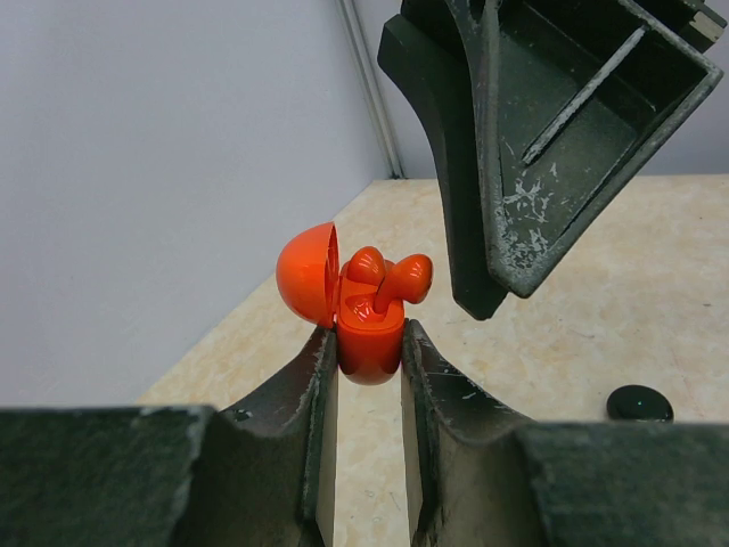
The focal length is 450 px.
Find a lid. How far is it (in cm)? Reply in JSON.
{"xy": [308, 268], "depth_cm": 12.4}
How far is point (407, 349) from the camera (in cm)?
12.3
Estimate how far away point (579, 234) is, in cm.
11.7
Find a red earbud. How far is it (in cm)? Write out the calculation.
Pixel: (408, 279)
Edge pixels: (378, 289), (432, 274)
Span in the image = sqrt((432 - 378)^2 + (289 - 274)^2) = 56 px
Actual span ≈ 1.7 cm
Depth = focal length * actual span / span in the image = 450 * 1.7 / 56 = 13.7 cm
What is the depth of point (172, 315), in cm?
65.3
